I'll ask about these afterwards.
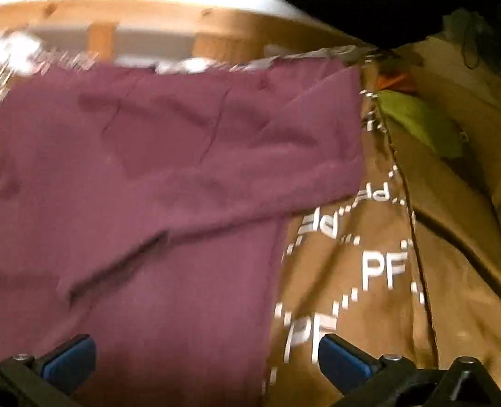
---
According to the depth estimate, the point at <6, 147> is 313 mm from the camera.
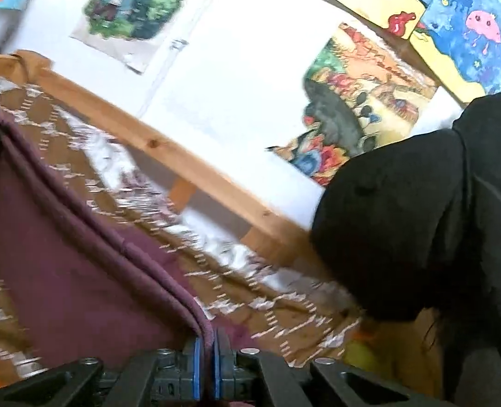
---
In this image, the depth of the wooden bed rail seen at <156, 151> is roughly 712 mm.
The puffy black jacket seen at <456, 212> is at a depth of 380 mm.
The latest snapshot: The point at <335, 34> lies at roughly 673 mm from the camera.
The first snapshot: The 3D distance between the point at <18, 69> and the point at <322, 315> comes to 571 mm.
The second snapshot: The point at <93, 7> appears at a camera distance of 713 mm.
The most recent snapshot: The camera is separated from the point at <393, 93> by 685 mm.
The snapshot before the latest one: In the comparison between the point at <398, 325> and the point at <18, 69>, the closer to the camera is the point at <398, 325>.
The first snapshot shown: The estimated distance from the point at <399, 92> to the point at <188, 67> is 323 mm.
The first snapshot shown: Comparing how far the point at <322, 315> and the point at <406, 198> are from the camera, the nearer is the point at <322, 315>.
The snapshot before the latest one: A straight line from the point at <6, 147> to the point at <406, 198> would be 411 mm long.
